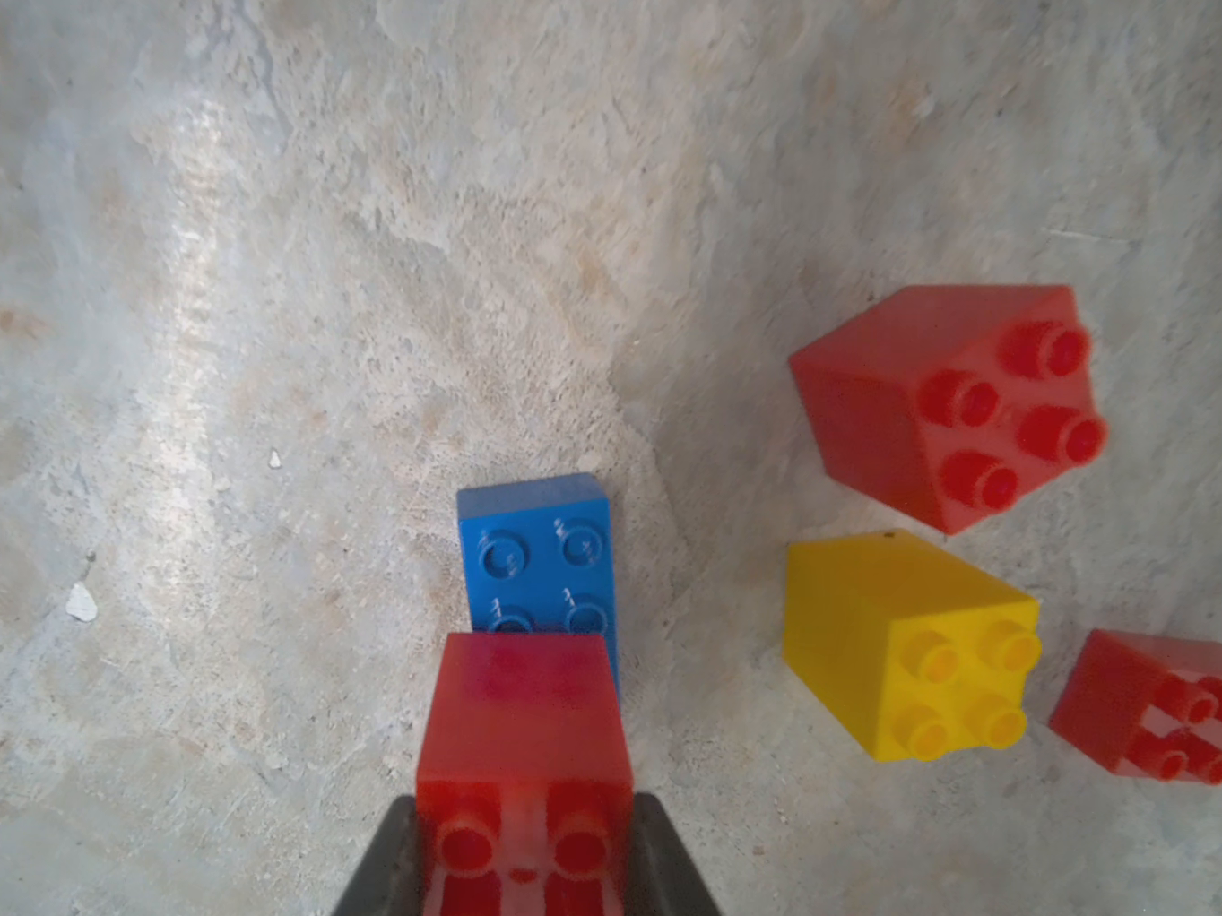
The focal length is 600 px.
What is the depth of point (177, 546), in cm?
13.8
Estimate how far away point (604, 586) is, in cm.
12.8
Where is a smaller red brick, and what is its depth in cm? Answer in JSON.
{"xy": [1158, 709], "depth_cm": 16.1}
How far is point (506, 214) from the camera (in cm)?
12.6
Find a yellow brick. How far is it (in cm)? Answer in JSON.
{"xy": [907, 644], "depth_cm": 12.2}
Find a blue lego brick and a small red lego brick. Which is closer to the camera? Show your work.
Blue lego brick: pixel (535, 549), depth ≈ 12.6 cm
Small red lego brick: pixel (523, 748), depth ≈ 9.2 cm
Depths: 9.2 < 12.6
Closer: small red lego brick
